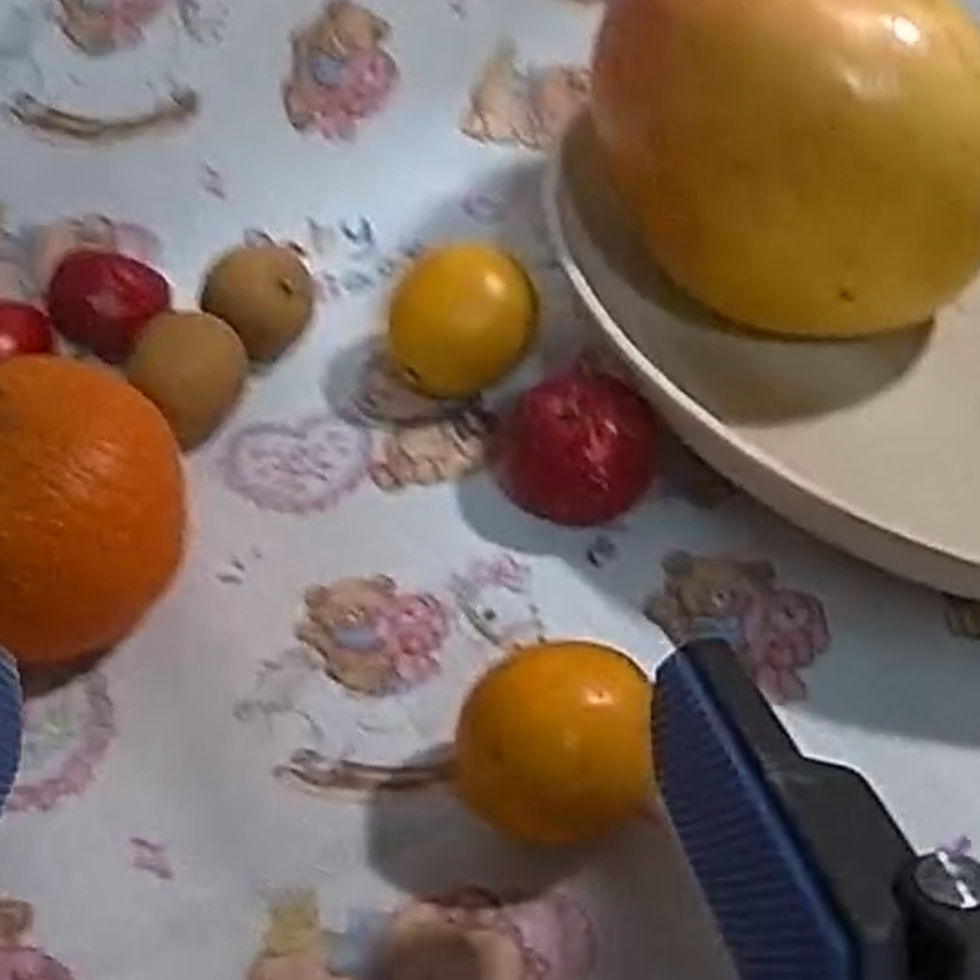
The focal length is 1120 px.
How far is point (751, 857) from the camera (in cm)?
8.0
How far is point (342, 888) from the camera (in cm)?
14.3
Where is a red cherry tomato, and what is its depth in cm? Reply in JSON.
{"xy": [13, 322], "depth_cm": 21.6}
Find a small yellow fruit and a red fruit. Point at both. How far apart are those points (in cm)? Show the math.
Small yellow fruit: at (468, 315), depth ≈ 20.5 cm
Red fruit: at (579, 453), depth ≈ 18.3 cm
Difference in the image plane ≈ 2.9 cm
Depth difference = 20.5 - 18.3 = 2.2 cm
Distance = sqrt(difference in the image plane^2 + depth difference^2) = sqrt(2.9^2 + 2.2^2) = 3.6 cm
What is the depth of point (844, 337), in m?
0.216
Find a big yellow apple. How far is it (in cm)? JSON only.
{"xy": [800, 110], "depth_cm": 17.4}
